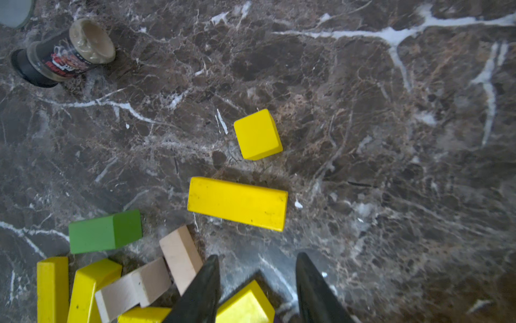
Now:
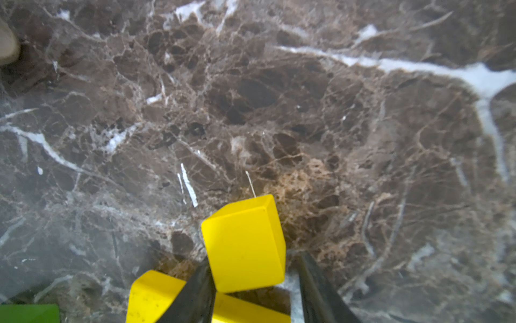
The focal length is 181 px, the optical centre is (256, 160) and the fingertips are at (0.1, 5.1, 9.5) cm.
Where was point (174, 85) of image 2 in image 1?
[211, 62]
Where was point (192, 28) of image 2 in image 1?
[221, 28]
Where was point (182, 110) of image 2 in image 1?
[217, 77]
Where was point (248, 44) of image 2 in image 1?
[255, 32]
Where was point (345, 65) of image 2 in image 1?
[312, 37]
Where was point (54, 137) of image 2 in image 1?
[136, 104]
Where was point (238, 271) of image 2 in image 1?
[254, 145]
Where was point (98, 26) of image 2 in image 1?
[163, 34]
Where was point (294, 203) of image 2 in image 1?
[287, 122]
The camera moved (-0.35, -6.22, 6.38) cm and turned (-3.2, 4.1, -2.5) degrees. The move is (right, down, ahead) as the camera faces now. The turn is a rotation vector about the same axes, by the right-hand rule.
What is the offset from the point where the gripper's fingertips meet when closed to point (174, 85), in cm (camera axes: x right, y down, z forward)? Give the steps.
Match in image 1: (211, 62)
Lens distortion: small, but non-square pixels can throw off triangulation
Depth by eye ≈ 11.3 cm
Right of the camera ≈ -5.1 cm
Down from the camera ≈ -4.4 cm
Offset = (right, down, depth) - fingertips = (-5.1, -4.4, 11.3) - (0.1, 5.1, 9.5) = (-5.2, -9.5, 1.8) cm
If I closed now, would that point be between the fingertips? no
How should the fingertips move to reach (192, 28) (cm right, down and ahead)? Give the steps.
Match in image 1: (221, 28)
Lens distortion: small
Without the rotation = (221, 28) rotated by (3.2, -4.1, 2.5) degrees = (212, 8)
Shift in x = 212 - 192 = 20 px
Pixels from centre = 212 - 256 = -44 px
Depth = (focal length * move right - pixels from centre * move ahead) / shift = (181 * (-0.35) - (-44) * 6.38) / 20 = (-63.35 - (-280.72)) / 20 = 217.37 / 20 = 10.9 cm
Right of the camera ≈ -3.9 cm
Down from the camera ≈ -7.4 cm
Offset = (right, down, depth) - fingertips = (-3.9, -7.4, 10.9) - (0.1, 5.1, 9.5) = (-4.0, -12.5, 1.4) cm
If I closed now, would that point be between the fingertips? no
